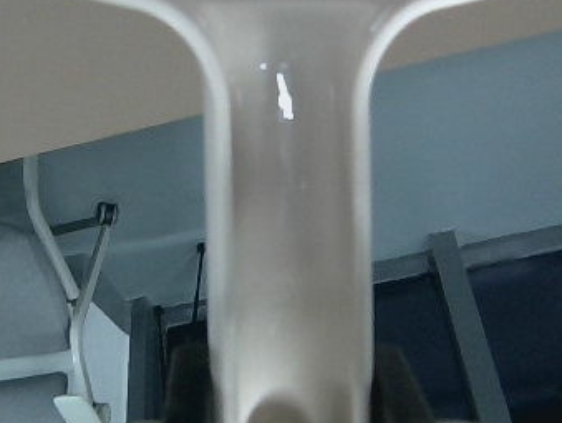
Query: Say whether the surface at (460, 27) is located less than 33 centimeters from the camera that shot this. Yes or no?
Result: no
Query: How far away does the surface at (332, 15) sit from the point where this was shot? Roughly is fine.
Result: 14 centimeters
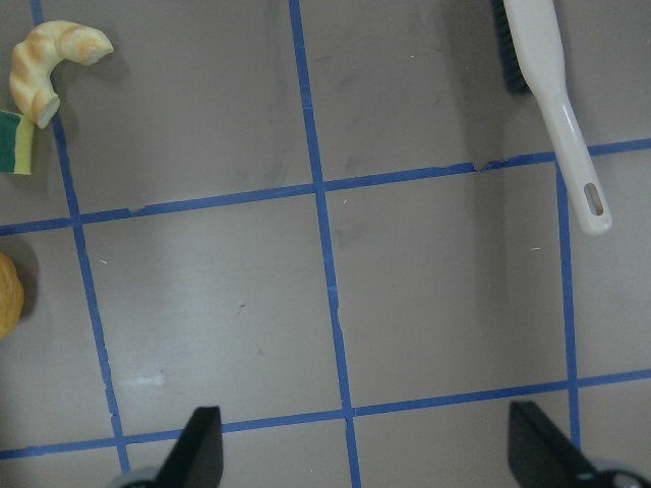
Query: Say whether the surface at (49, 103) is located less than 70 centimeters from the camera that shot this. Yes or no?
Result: yes
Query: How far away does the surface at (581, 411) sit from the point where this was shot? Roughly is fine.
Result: 50 centimeters
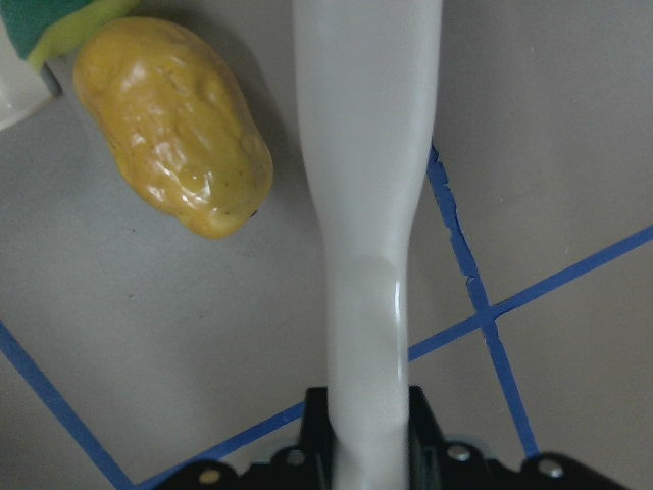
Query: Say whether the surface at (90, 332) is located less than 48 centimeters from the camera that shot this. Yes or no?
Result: yes
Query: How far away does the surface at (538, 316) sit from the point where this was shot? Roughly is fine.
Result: 29 centimeters
